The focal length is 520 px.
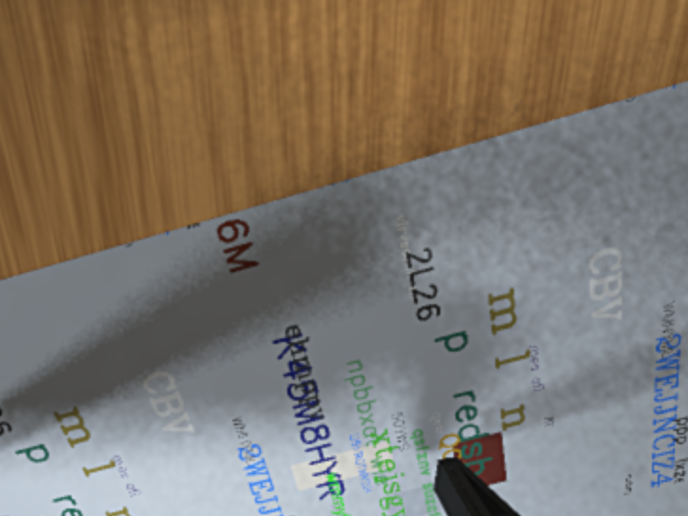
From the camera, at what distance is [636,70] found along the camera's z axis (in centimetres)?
9.4

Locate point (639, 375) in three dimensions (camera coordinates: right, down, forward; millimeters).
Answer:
(57, 24, 113)

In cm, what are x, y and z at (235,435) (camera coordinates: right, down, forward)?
(-2.2, 3.5, 9.9)

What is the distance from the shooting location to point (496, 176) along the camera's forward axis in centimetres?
9.4

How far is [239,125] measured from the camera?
8.2cm

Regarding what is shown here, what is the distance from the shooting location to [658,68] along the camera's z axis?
0.095 metres

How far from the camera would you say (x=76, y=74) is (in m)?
0.074

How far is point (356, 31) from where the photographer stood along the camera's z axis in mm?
82

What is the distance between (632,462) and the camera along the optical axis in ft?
0.396

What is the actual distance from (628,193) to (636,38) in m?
0.024

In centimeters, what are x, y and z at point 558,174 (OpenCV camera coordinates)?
(3.4, -1.3, 9.6)

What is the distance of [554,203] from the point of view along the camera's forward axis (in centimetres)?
9.8

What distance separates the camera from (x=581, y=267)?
0.103 meters
